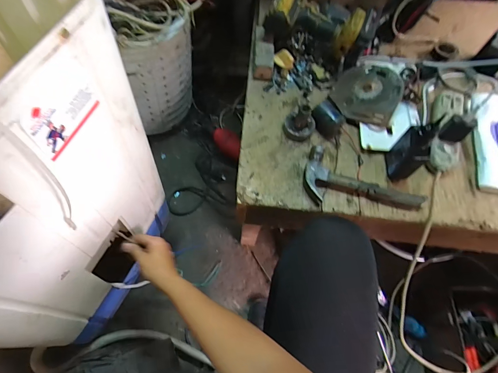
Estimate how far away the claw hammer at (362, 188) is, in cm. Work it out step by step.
Opposite edges: (308, 156), (419, 209)
Actual span parallel to the image plane ≈ 21.7 cm
Span in pixels = √((419 - 308)² + (209 - 156)²) = 123 px
Focal length ≈ 300 px
Depth = focal length · actual span / span in pixels = 300 · 21.7 / 123 = 52.9 cm
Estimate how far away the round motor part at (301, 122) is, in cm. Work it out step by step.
Opposite edges: (301, 103), (300, 142)
Actual span parallel to the image plane ≈ 7.3 cm
Span in pixels = √((301 - 300)² + (142 - 103)²) = 39 px
Depth = focal length · actual span / span in pixels = 300 · 7.3 / 39 = 56.2 cm
